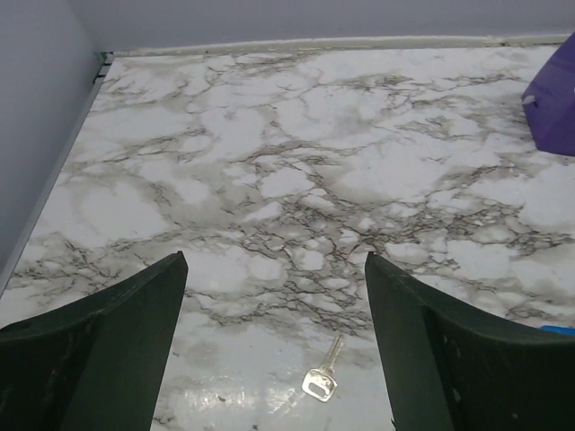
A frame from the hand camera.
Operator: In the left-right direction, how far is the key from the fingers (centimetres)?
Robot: Right: 3.0 centimetres
